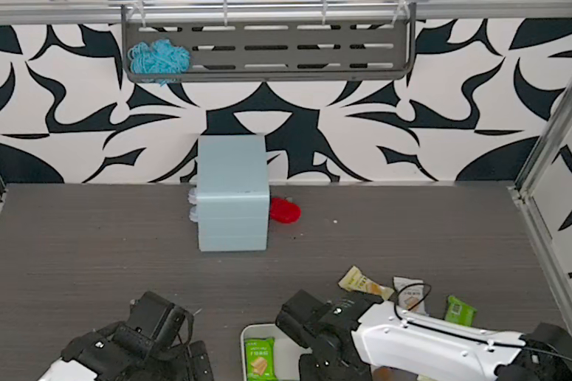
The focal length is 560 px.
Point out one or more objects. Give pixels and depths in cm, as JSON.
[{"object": "red small object", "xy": [283, 211], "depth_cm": 117.5}, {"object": "blue crumpled cloth", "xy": [163, 60], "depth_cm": 92.4}]
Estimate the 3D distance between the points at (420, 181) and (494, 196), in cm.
16.4
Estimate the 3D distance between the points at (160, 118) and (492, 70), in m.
0.642
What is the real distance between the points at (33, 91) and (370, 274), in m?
0.736
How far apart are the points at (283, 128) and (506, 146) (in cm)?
47.9
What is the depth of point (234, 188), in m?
0.992
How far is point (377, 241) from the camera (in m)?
1.156
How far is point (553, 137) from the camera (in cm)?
114.3
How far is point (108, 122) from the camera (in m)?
1.141
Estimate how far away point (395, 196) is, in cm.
122.1
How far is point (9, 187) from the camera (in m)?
1.237
